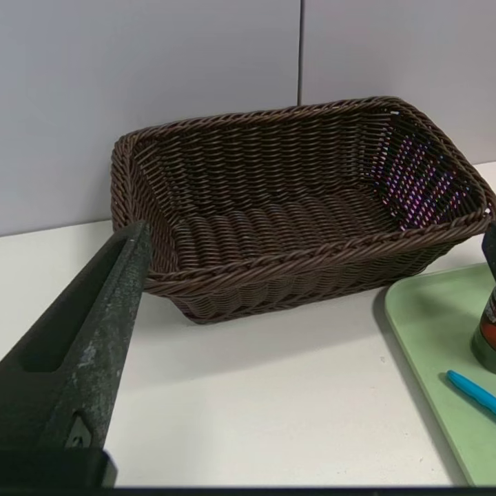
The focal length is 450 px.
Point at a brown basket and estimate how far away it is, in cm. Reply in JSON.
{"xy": [304, 202], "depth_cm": 48.6}
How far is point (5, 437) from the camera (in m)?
0.063
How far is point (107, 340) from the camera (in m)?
0.088
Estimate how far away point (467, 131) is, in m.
0.518
